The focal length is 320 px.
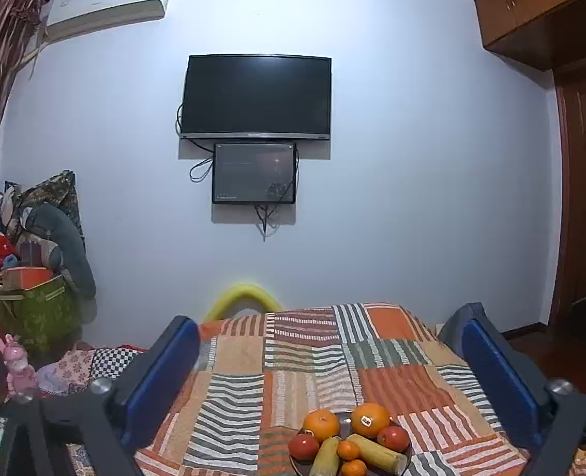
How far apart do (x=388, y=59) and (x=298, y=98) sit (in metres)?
0.603

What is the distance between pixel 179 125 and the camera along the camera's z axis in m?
1.465

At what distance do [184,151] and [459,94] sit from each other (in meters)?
1.591

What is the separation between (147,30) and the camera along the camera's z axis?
4.502 ft

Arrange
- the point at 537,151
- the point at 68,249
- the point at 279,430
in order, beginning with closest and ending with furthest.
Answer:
the point at 279,430, the point at 68,249, the point at 537,151

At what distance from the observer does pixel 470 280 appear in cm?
172.6

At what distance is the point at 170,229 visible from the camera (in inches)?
60.08

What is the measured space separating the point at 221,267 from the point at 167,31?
1.333 metres

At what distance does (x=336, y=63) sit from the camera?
1.499m

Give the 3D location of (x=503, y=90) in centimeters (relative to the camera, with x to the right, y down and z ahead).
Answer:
(137.1, -98.7, 160.2)

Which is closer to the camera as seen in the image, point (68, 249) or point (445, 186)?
point (68, 249)

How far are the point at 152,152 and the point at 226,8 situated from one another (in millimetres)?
893

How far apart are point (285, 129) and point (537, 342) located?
2200mm

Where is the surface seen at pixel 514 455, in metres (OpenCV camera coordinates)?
(0.342, 0.363, 0.329)

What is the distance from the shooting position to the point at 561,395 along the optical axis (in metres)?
0.065

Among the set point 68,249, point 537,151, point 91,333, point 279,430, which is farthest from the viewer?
point 537,151

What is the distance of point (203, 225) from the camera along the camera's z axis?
5.053 feet

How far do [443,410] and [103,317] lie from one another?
172.2cm

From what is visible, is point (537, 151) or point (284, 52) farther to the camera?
point (537, 151)

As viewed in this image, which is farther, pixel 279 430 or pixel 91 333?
pixel 91 333

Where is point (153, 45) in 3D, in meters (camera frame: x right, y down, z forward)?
(-0.803, -1.030, 1.390)

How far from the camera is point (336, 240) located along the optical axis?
161.3 cm

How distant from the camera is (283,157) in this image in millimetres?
1460
